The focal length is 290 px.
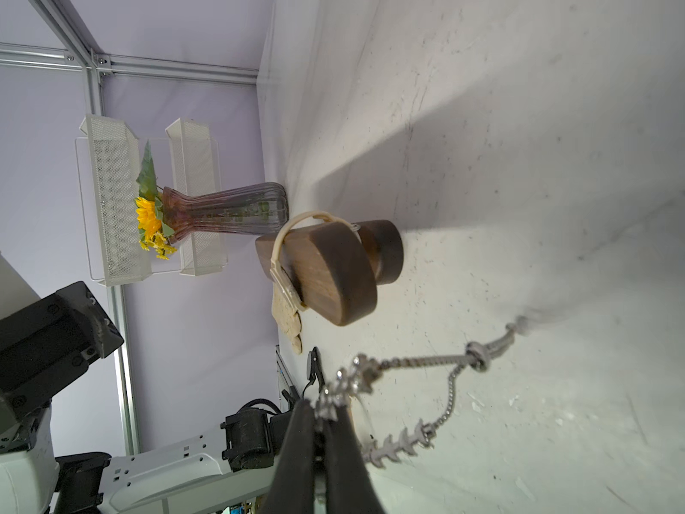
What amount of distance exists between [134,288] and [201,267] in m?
0.238

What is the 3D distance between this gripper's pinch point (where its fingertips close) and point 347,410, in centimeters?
1.4

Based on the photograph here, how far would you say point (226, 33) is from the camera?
60.9cm

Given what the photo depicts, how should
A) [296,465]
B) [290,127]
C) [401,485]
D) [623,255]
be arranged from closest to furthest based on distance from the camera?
[296,465]
[623,255]
[401,485]
[290,127]

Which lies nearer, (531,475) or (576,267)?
(576,267)

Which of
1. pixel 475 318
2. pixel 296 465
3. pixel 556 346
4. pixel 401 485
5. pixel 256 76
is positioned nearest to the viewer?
pixel 296 465

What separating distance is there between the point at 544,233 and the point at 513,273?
2.2 centimetres

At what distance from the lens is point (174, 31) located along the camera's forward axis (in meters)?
0.584

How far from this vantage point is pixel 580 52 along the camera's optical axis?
0.359 ft

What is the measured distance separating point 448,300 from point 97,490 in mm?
601

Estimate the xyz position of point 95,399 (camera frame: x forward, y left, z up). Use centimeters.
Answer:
(66.8, 61.4, -33.1)

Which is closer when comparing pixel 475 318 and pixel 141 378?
pixel 475 318

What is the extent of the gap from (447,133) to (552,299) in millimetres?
95

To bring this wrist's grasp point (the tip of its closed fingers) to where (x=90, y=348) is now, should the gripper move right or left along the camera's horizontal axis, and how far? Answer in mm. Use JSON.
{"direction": "left", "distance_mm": 216}

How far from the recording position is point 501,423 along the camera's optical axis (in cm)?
15.8

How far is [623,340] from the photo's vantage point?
109mm

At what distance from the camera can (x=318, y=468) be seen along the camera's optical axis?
0.074 m

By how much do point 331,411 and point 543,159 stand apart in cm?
12.3

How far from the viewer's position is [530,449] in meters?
0.145

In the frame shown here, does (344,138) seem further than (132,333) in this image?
No

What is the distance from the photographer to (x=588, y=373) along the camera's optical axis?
120 mm

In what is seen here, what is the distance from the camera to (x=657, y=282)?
0.100 meters

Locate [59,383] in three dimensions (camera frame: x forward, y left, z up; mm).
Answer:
(215, 230, -95)

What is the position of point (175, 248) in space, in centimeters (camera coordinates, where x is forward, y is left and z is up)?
(53.1, 32.5, 1.5)

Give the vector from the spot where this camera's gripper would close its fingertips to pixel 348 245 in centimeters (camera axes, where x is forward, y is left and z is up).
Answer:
(3.8, -1.0, 5.4)

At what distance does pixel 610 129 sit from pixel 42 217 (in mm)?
934

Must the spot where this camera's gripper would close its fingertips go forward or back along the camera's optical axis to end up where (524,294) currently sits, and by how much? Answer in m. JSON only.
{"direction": "forward", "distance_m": 0.043}
